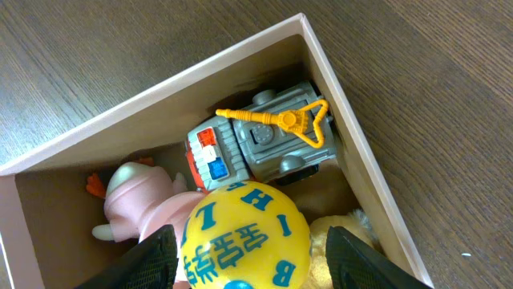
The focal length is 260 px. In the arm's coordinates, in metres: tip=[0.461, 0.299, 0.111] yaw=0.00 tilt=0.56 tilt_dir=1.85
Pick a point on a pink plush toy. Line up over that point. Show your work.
Pink plush toy: at (148, 201)
Where the gripper would land: (257, 233)
Gap right in the picture ~ -0.089 m
Gap up in the picture ~ 0.003 m
Picture right, in the arm's axes = (cos(yaw), sin(yaw)) = (cos(0.00), sin(0.00)) = (1.000, 0.000)
Picture up, in the arm's axes = (-sin(yaw), cos(yaw)) = (0.000, 1.000)
Move = gap right * picture right + gap up * picture up = -0.089 * (1.000, 0.000) + 0.003 * (0.000, 1.000) = (-0.089, 0.003) m
Target = tip + move = (0.461, 0.299) + (-0.089, 0.003) = (0.372, 0.302) m
Distance to move = sqrt((-0.089)**2 + 0.003**2) = 0.089 m
Lined up before the move (within 0.02 m)? 0.089 >= 0.02, so no
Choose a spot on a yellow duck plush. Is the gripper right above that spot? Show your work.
Yellow duck plush: at (353, 221)
Where the gripper would land: (257, 233)
Gap right in the picture ~ 0.050 m
Gap up in the picture ~ -0.007 m (as if seen from straight overhead; perspective puts the point's pixel above the landing spot)
Picture right, in the arm's axes = (cos(yaw), sin(yaw)) = (cos(0.00), sin(0.00)) = (1.000, 0.000)
Picture up, in the arm's axes = (-sin(yaw), cos(yaw)) = (0.000, 1.000)
Move = gap right * picture right + gap up * picture up = 0.050 * (1.000, 0.000) + (-0.007) * (0.000, 1.000) = (0.050, -0.007) m
Target = tip + move = (0.461, 0.299) + (0.050, -0.007) = (0.511, 0.292) m
Distance to move = sqrt(0.050**2 + (-0.007)**2) = 0.050 m
Lined up (within 0.02 m)? 0.050 >= 0.02, so no
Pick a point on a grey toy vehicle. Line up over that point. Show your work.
Grey toy vehicle: at (239, 149)
Where the gripper would land: (257, 233)
Gap right in the picture ~ -0.017 m
Gap up in the picture ~ 0.037 m
Picture right, in the arm's axes = (cos(yaw), sin(yaw)) = (cos(0.00), sin(0.00)) = (1.000, 0.000)
Picture up, in the arm's axes = (-sin(yaw), cos(yaw)) = (0.000, 1.000)
Move = gap right * picture right + gap up * picture up = -0.017 * (1.000, 0.000) + 0.037 * (0.000, 1.000) = (-0.017, 0.037) m
Target = tip + move = (0.461, 0.299) + (-0.017, 0.037) = (0.444, 0.336) m
Distance to move = sqrt((-0.017)**2 + 0.037**2) = 0.041 m
Lined up before the move (within 0.02 m)? 0.041 >= 0.02, so no
